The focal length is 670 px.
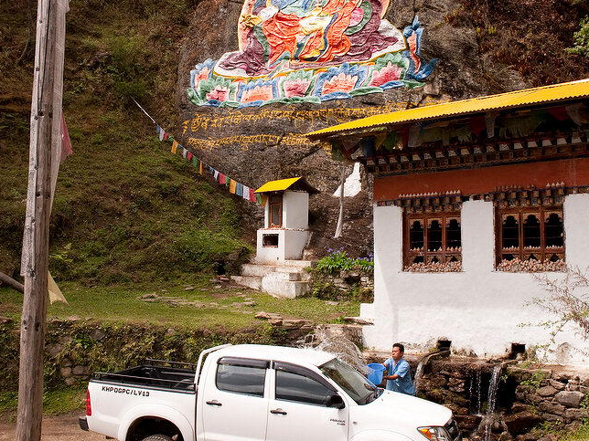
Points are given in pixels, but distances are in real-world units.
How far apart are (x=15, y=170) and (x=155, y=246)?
5540 mm

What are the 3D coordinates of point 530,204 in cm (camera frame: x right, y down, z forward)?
(400, -28, 1139)

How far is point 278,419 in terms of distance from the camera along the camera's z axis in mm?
7763

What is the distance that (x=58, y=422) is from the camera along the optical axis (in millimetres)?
11173

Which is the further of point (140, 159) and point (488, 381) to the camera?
point (140, 159)

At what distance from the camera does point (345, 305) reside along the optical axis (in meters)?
16.5

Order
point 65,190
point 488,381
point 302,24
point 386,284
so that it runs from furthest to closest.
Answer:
1. point 302,24
2. point 65,190
3. point 386,284
4. point 488,381

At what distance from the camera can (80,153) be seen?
953 inches

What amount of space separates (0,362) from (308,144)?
47.5ft

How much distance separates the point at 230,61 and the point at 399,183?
16.0 m

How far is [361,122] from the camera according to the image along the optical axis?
12608 millimetres

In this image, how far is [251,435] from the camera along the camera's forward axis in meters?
7.86

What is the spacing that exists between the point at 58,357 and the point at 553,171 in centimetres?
927

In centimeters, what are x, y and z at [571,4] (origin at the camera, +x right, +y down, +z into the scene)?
(1038, -814, 2490)

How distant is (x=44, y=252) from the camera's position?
4.82 meters

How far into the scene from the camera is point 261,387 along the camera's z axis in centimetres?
795

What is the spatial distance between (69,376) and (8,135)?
44.2ft

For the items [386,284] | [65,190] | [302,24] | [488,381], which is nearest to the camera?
[488,381]

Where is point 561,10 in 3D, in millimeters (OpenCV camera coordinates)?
(9888, -7806, 24624)

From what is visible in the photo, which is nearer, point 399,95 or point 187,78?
point 399,95

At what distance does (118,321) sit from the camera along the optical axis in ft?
41.8

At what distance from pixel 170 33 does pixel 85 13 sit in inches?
170

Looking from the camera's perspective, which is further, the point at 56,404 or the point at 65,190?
the point at 65,190
